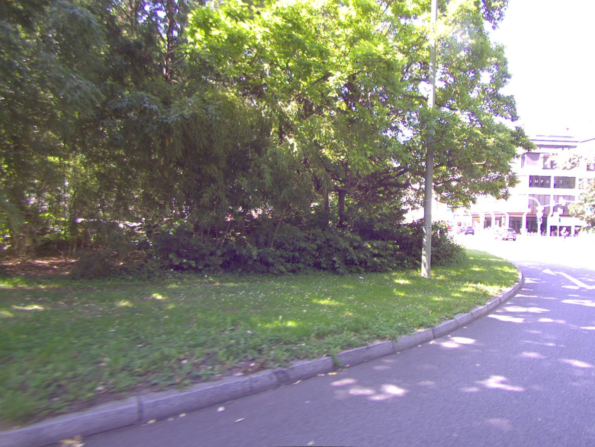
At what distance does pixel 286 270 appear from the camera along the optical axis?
8.97m

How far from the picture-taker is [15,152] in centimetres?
664

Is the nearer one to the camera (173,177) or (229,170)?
(173,177)

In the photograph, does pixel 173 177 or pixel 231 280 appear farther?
pixel 173 177

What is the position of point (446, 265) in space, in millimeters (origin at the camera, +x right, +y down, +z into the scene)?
(4619, 1245, 11143)

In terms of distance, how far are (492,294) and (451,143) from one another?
360 cm

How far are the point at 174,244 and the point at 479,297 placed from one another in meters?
6.50

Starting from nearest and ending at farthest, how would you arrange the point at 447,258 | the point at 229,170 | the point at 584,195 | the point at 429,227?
the point at 229,170
the point at 429,227
the point at 447,258
the point at 584,195

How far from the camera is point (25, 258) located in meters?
8.18

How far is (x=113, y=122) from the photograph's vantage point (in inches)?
307

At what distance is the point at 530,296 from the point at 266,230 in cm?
639

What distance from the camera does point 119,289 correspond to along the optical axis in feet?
20.8

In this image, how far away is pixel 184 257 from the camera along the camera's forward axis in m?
8.48

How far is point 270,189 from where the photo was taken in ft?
29.3

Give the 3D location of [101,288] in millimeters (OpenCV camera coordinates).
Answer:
(-3240, 1037, 6229)

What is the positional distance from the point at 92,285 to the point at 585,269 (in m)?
15.3

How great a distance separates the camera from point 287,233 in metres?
9.35

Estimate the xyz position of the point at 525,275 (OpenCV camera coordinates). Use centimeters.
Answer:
(719, 159, 1120)

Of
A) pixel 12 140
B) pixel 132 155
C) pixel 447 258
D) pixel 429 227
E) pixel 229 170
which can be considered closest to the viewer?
pixel 12 140

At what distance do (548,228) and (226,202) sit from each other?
7416cm

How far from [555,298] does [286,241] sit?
243 inches

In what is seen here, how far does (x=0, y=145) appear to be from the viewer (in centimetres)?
688

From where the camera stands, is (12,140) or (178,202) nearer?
(12,140)
